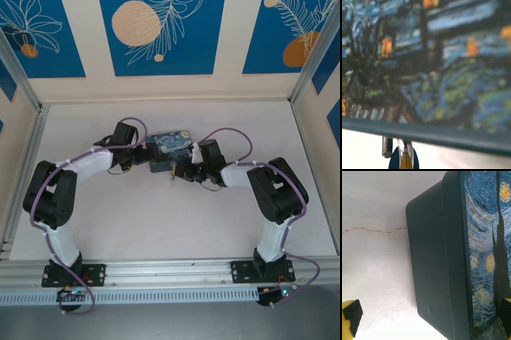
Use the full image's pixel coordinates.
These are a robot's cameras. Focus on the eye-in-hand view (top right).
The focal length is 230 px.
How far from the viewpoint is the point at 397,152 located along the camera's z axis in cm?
7.6

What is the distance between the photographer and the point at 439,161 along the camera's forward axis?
0.417ft

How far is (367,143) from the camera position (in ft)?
0.586

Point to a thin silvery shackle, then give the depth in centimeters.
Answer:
(408,150), 7.4 centimeters

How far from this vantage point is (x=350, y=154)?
0.649ft

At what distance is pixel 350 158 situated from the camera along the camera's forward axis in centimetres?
19.8

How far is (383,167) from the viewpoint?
164mm

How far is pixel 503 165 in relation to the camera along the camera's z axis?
103 mm

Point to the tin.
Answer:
[444, 48]

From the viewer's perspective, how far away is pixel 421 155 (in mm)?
137
